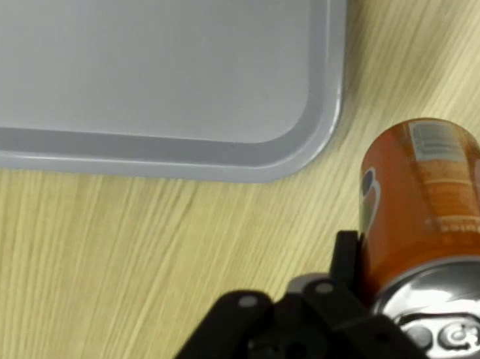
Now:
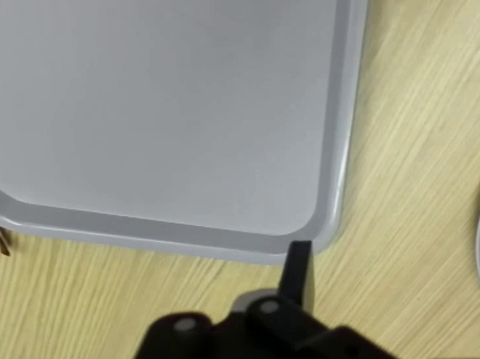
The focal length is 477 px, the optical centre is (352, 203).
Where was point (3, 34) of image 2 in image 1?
out of view
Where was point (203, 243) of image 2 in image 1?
[161, 159]
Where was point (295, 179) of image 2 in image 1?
[276, 54]
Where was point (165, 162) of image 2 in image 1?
[98, 42]
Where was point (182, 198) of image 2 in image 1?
[127, 97]
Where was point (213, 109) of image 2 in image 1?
out of view
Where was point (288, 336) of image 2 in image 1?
on the gripper
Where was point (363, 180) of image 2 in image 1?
[370, 50]
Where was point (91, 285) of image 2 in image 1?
[26, 238]
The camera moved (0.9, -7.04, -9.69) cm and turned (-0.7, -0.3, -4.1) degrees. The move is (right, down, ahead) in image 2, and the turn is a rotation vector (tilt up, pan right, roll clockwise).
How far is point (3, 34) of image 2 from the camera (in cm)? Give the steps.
Match in image 1: out of view, so can't triangulate
Depth ≈ 31.5 cm
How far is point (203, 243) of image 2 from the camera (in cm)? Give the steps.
Match in image 1: (161, 159)
Lens distortion: small
Corrected for the turn = (161, 159) rotated by (0.7, 0.3, 4.1) degrees = (167, 140)
Parallax in y = 140 - 243 = -103 px
Pixels from centre = 140 - 203 = -63 px
Depth = (focal length × move down - pixels from centre × move ahead) / parallax = (477 × (-7.04) - (-63) × (-9.69)) / (-103) = (-3358.08 - 610.47) / (-103) = -3968.55 / (-103) = 38.5 cm
